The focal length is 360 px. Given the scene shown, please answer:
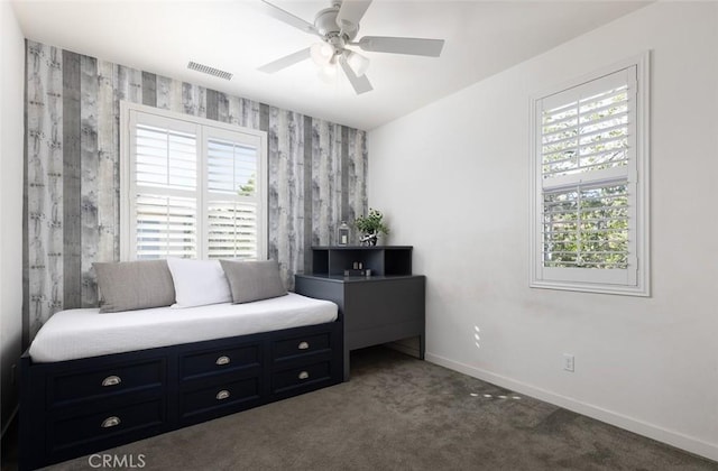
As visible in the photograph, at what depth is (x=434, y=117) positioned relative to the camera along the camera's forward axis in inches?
139

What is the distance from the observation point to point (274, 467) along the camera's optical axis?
1.84 metres

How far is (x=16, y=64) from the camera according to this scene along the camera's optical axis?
88.5 inches

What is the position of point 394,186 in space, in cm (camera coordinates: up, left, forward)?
(55, -40, 404)

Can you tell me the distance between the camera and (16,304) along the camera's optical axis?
7.43 ft

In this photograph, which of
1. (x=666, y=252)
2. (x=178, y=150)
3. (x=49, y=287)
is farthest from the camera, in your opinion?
(x=178, y=150)

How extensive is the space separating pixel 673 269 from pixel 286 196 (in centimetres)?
313

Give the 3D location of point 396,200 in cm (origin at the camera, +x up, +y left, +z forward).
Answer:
(40, -42, 400)

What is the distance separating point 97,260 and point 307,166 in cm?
210

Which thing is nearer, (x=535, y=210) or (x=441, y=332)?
(x=535, y=210)

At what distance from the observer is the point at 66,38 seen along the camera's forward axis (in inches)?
97.1

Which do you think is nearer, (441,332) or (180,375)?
(180,375)

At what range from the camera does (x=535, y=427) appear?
2.24 meters

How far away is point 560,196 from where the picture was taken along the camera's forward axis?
2553mm

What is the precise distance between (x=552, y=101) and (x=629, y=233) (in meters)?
1.09

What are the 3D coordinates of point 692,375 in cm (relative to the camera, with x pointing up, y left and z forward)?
(-77, -185, 197)

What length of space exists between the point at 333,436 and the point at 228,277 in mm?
1514

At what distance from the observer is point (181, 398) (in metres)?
2.23

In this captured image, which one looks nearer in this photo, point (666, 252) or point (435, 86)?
point (666, 252)

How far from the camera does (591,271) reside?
93.4 inches

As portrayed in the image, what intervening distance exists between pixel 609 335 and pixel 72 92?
13.6ft

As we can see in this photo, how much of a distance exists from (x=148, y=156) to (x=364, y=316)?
226cm

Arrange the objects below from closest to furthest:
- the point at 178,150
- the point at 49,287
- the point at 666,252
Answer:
1. the point at 666,252
2. the point at 49,287
3. the point at 178,150
